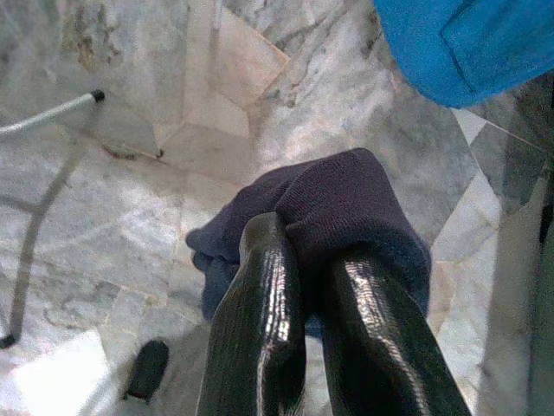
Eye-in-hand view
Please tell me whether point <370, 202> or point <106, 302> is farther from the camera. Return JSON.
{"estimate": "point <106, 302>"}
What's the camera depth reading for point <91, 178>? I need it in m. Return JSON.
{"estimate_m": 0.800}
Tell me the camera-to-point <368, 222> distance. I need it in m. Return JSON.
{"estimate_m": 0.072}
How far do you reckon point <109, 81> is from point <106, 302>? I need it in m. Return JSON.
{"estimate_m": 0.516}
